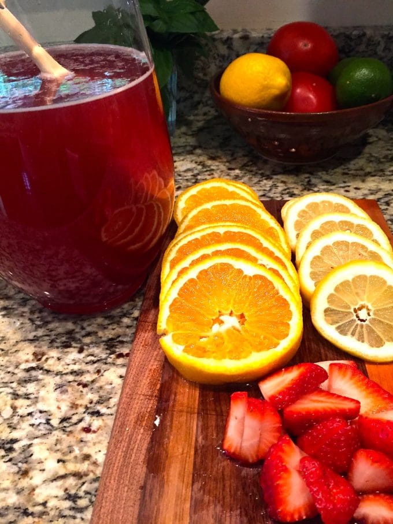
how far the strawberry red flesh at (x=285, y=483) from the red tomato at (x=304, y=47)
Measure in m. around 0.408 m
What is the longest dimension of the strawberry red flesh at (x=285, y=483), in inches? around 1.8 in
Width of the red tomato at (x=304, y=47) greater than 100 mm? no
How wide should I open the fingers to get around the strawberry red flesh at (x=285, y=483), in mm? around 23 mm
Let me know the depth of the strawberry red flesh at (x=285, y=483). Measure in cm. around 38.4 cm
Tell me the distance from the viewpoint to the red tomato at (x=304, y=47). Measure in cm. around 64.2 cm
